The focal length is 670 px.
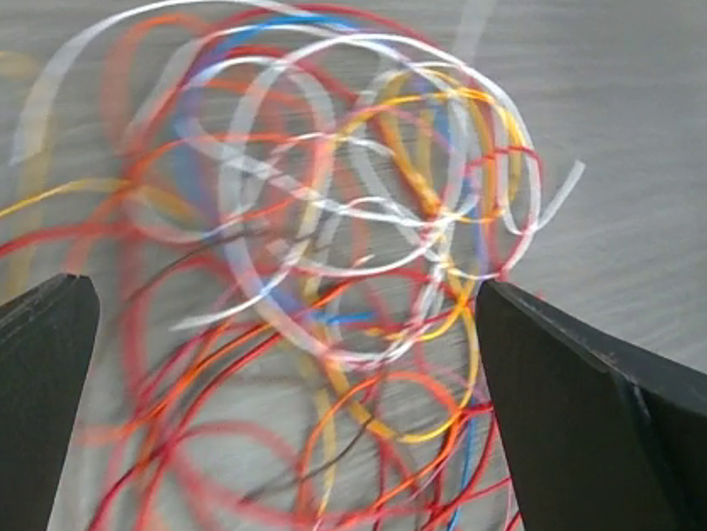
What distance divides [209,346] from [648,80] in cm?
33.3

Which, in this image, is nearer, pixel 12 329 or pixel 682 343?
pixel 12 329

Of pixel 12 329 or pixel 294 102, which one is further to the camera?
pixel 294 102

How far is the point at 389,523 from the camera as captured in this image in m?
0.30

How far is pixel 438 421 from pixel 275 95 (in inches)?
6.48

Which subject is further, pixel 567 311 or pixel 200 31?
pixel 567 311

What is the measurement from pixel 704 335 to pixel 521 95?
0.20m

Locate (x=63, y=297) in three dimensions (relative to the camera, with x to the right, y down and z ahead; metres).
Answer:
(-0.057, 0.006, 0.127)

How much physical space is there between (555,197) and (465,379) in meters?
0.12

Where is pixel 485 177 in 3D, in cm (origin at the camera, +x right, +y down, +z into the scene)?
(6.6, -4.5, 34.1)

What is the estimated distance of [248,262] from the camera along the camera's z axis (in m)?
0.26

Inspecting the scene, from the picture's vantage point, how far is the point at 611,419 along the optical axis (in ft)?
0.31

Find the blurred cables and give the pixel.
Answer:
(324, 233)

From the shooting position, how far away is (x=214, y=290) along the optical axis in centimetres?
25.9

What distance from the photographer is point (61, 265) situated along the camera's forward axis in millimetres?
229

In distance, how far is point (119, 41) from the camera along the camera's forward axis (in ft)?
0.80

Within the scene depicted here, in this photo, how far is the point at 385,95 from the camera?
1.018ft

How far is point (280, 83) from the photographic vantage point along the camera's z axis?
0.28m
